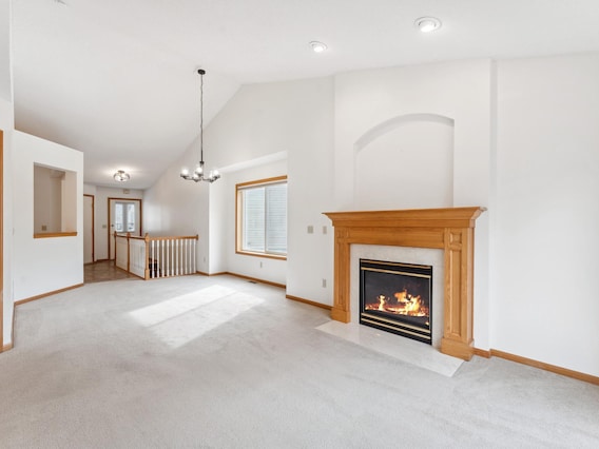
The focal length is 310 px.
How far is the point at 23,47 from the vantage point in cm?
414

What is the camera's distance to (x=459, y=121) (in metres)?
3.02

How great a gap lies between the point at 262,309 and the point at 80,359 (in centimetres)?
213

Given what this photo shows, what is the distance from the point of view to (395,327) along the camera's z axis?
341 cm

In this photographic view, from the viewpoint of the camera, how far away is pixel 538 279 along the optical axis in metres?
2.66

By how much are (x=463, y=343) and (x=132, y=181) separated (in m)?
9.55

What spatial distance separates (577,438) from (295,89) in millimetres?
4858

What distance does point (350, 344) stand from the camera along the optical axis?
10.4 feet

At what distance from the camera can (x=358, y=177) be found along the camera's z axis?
154 inches

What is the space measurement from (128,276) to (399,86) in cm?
658

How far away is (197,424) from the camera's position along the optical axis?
191cm

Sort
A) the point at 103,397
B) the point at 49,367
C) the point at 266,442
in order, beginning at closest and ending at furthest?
the point at 266,442 → the point at 103,397 → the point at 49,367

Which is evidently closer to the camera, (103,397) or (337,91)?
(103,397)

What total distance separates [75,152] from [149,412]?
549 centimetres

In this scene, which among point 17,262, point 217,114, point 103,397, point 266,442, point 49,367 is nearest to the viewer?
point 266,442

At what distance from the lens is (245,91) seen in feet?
19.2

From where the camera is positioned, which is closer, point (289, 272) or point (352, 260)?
point (352, 260)

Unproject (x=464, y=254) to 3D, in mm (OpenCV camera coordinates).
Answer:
(1537, 280, 2841)

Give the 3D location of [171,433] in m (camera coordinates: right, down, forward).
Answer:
(-0.75, 1.23, 1.82)

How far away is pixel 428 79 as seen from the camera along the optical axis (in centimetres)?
324

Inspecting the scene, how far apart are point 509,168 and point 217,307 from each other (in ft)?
12.8

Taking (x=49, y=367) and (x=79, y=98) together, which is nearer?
(x=49, y=367)

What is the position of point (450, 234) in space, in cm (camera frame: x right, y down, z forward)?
(145, 10, 293)
